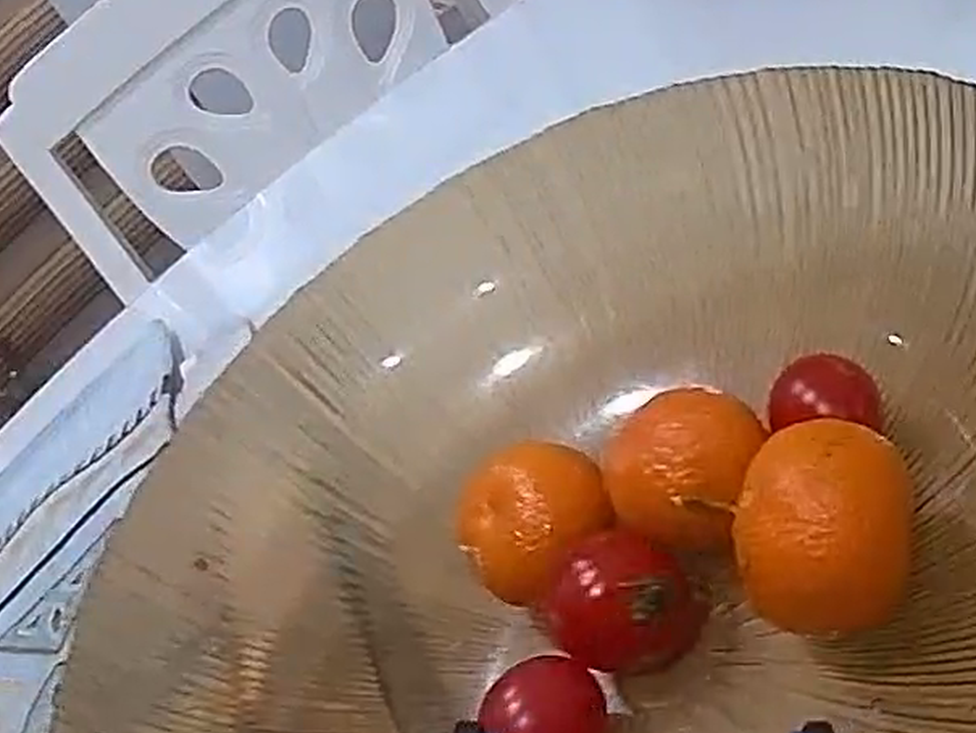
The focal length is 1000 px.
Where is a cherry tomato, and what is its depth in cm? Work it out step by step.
Pixel: (825, 383)
Endpoints: (770, 392), (878, 392)
Span in pixels = 878 − 770 = 108 px
Physical span ≈ 2.6 cm
Depth = focal length × physical span ÷ span in pixels = 1000 × 2.6 ÷ 108 = 24.1 cm
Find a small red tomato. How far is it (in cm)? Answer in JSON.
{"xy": [547, 704], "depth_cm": 22.0}
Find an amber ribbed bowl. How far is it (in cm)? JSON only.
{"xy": [287, 632], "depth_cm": 27.6}
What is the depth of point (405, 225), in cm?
28.7
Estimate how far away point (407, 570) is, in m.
0.29
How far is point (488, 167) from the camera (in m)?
0.28
